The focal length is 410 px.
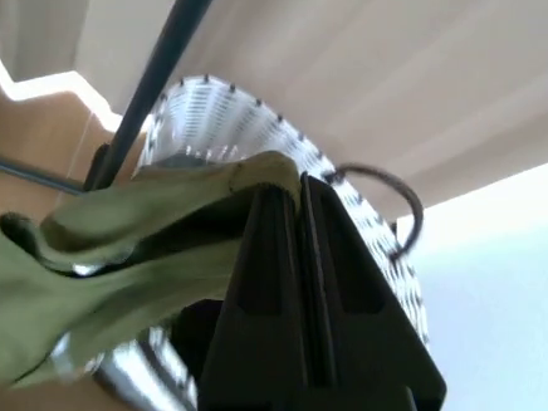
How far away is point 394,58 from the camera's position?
645mm

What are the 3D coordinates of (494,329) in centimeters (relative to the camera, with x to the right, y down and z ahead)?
(42.8, 24.2, 79.6)

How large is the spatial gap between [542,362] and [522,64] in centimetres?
50.7

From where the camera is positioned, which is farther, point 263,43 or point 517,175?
point 517,175

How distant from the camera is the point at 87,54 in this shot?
65.9 cm

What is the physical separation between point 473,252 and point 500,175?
0.177 m

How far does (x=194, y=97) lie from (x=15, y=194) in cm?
41.8

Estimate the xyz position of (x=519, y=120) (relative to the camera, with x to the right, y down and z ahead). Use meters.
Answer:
(0.445, -0.155, 0.743)

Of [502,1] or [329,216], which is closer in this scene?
[329,216]

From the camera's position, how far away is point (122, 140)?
429mm

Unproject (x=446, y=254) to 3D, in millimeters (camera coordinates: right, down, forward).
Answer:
(396, 113, 942)

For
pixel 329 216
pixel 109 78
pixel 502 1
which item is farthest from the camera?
pixel 109 78

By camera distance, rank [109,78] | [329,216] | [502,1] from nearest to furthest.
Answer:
1. [329,216]
2. [502,1]
3. [109,78]

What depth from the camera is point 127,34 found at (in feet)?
2.011

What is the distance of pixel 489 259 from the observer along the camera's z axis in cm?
86.0

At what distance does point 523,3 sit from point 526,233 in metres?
0.462

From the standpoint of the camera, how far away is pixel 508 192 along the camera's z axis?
878mm

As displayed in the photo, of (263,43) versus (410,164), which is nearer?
(263,43)

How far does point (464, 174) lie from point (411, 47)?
16.02 inches

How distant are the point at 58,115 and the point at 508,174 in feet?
3.018

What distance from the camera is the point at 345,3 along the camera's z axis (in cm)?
55.4

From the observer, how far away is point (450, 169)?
0.918 meters

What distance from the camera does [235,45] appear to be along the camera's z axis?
0.641 metres
